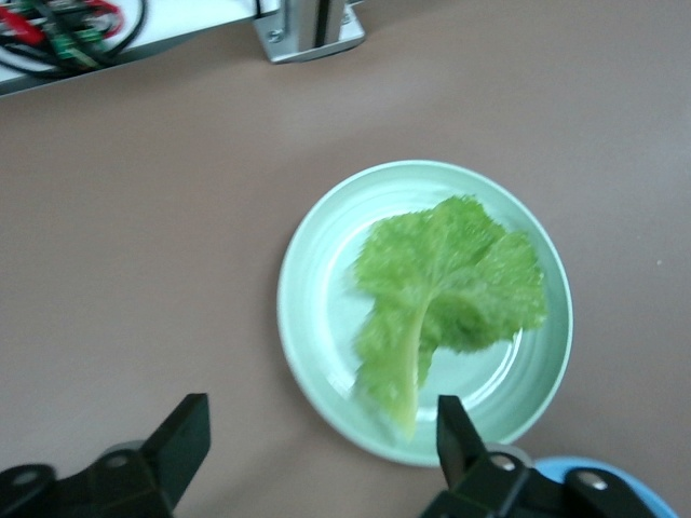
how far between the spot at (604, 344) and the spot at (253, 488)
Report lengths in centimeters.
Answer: 26.9cm.
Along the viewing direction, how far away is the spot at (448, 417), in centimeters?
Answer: 13.5cm.
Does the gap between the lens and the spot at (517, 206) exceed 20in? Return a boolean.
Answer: False
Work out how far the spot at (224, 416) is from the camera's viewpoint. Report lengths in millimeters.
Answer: 261mm.
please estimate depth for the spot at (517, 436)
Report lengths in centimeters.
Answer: 26.2cm.
